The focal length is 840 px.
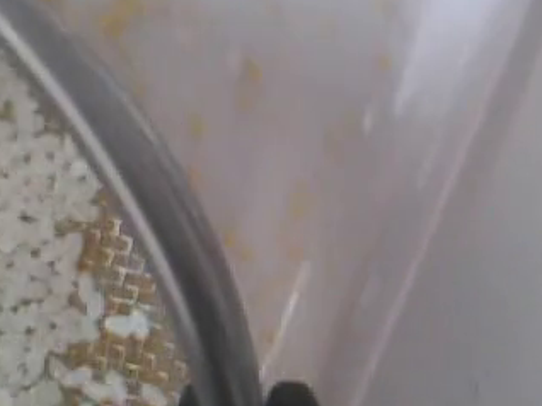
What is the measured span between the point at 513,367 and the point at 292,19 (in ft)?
0.252

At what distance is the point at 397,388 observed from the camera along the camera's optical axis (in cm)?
16.2

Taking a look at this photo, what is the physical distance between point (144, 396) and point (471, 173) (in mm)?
72

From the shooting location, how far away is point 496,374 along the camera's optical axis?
0.160 meters

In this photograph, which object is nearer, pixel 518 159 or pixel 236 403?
pixel 236 403

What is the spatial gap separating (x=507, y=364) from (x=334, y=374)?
0.105ft

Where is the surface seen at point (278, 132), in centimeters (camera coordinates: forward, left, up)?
(15.6, -0.1, 1.3)

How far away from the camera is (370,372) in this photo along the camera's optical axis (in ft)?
0.533

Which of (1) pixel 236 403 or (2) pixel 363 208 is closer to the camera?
(1) pixel 236 403

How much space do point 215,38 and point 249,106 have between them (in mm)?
14

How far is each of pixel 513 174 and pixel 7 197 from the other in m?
0.091

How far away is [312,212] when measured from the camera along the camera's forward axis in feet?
0.515

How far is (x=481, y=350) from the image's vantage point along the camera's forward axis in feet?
0.525

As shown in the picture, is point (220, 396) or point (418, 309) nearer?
point (220, 396)

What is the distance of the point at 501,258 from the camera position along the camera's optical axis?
0.158m

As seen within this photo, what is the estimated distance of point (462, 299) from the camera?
0.524 ft

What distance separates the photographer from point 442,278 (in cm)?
16.0

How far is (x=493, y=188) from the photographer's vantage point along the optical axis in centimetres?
15.8

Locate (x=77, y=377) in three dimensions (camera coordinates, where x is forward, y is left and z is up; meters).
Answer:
(0.140, 0.033, -0.030)

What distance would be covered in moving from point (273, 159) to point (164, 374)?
0.045m

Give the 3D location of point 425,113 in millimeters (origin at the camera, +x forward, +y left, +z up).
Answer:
(156, -28, 16)
